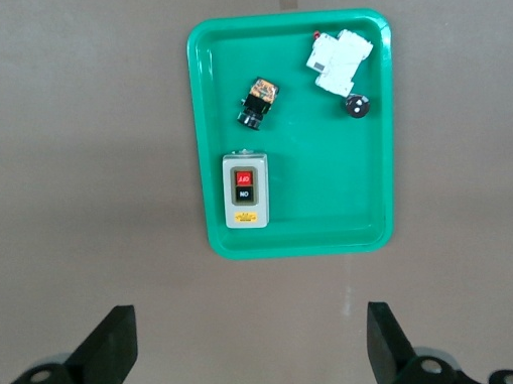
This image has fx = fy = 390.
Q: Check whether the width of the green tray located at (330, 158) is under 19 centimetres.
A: no
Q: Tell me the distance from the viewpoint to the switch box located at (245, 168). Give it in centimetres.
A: 50.7 centimetres
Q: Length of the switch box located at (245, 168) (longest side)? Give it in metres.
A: 0.101 metres
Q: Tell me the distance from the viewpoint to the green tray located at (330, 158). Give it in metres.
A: 0.557 metres
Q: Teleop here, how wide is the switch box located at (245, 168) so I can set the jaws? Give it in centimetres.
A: 5.7 centimetres
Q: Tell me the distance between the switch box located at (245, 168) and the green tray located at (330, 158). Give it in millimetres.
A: 127 millimetres
